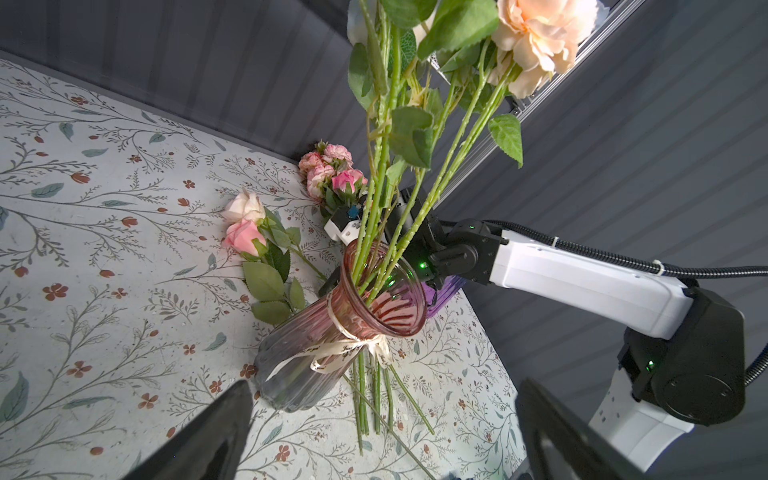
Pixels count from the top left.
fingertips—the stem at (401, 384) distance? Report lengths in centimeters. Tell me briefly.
About 41.6 centimetres straight-line.

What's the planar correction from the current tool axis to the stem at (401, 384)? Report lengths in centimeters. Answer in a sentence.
Move 3.3 centimetres to the right and 32.9 centimetres down.

